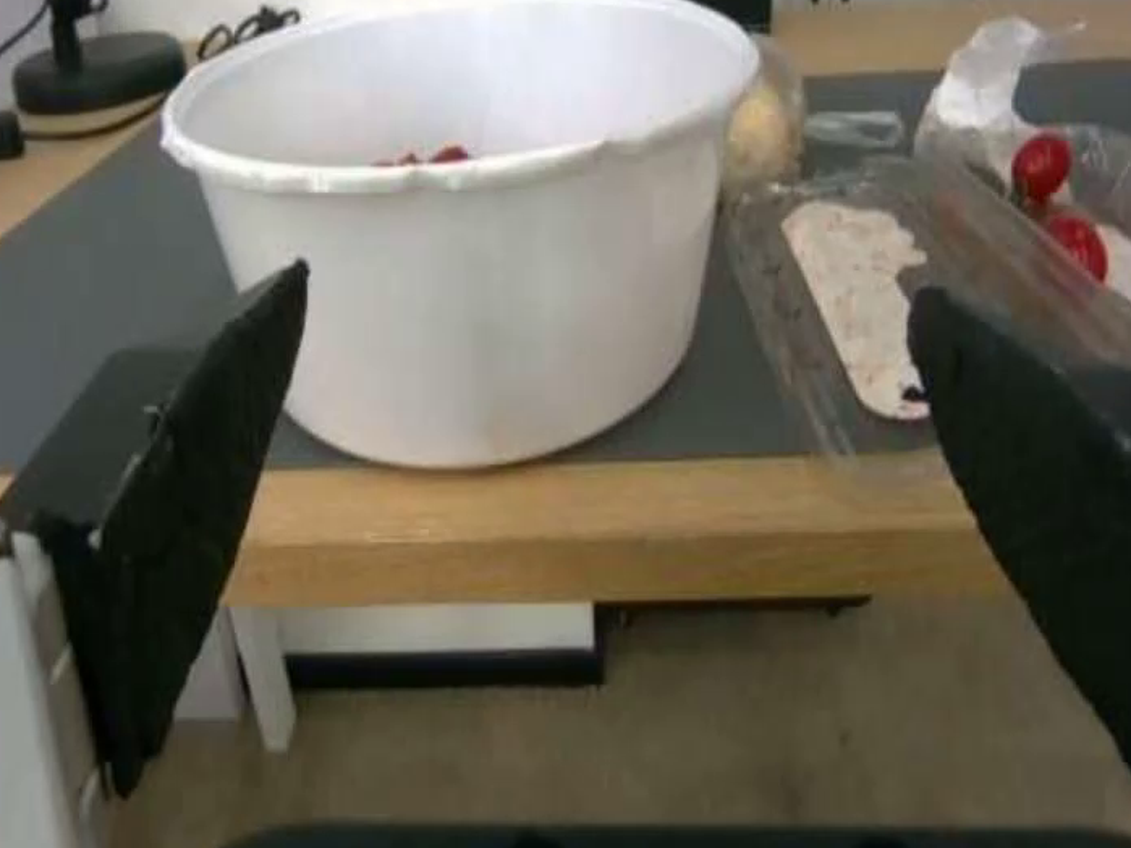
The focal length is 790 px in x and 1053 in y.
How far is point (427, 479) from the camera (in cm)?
29.0
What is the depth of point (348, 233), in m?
0.240
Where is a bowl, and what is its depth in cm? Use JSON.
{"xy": [465, 214], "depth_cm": 23.3}
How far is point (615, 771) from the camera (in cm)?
111.2
